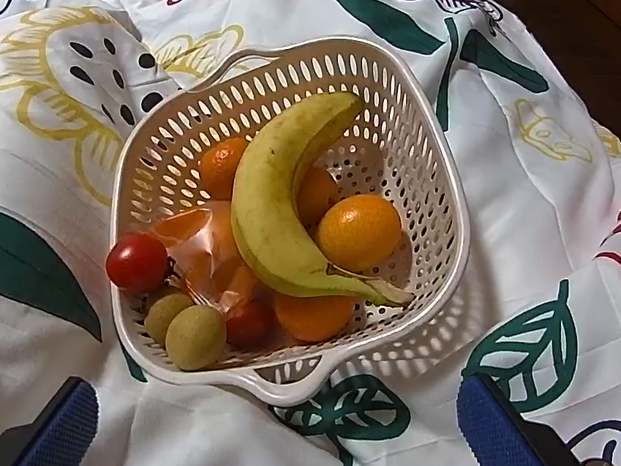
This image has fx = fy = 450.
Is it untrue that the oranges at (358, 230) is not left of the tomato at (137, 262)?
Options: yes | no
no
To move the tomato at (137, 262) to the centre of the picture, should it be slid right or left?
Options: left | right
right
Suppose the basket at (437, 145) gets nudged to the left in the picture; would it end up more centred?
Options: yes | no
yes
